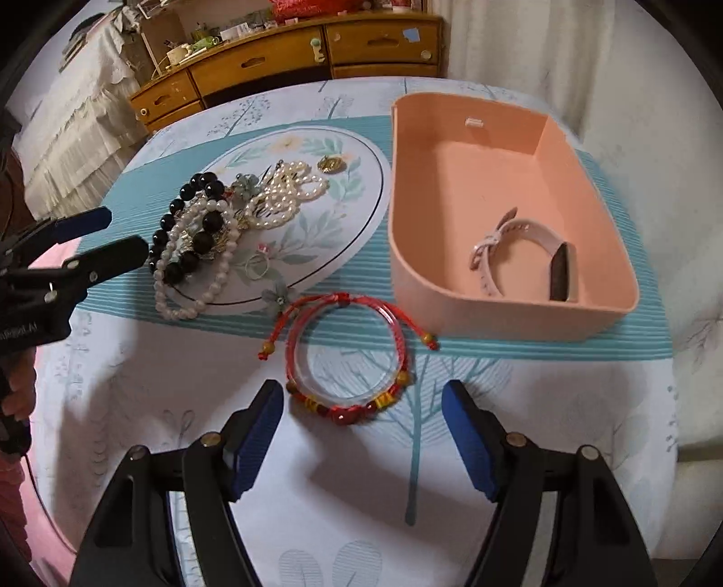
Please tell me the depth of pixel (212, 325) as seen from the camera. 14.8 cm
Relative to the camera, is pixel (468, 225) nearer than pixel (301, 530)? Nope
camera distance: pixel (318, 86) less than pixel (424, 520)? Nope
What's the distance from my viewpoint to pixel (304, 393)? 12.8 cm
How far back from the lens is pixel (569, 156)? 12.9 cm
